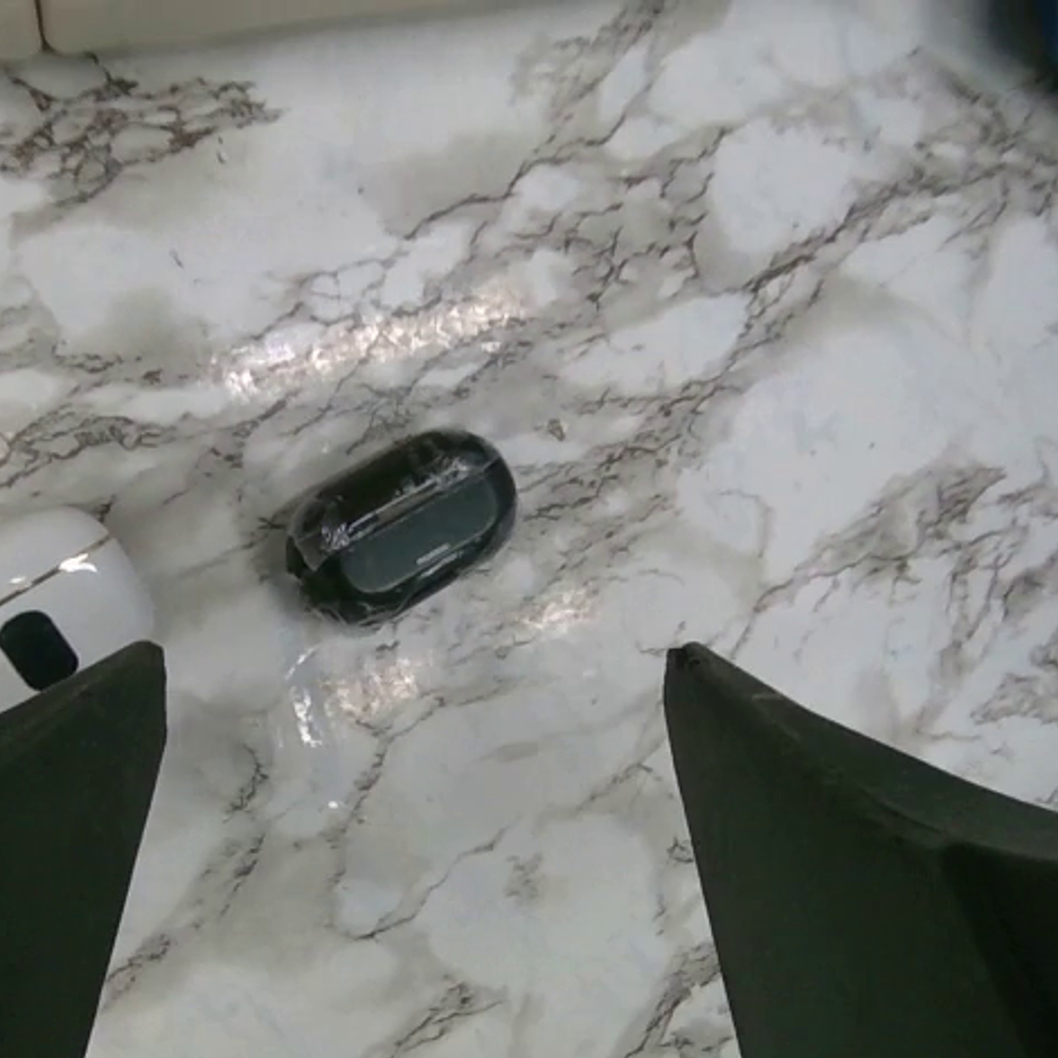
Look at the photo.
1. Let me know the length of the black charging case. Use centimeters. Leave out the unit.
6.3
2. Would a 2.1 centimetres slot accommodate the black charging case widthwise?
no
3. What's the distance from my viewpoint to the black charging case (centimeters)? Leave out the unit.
22.7
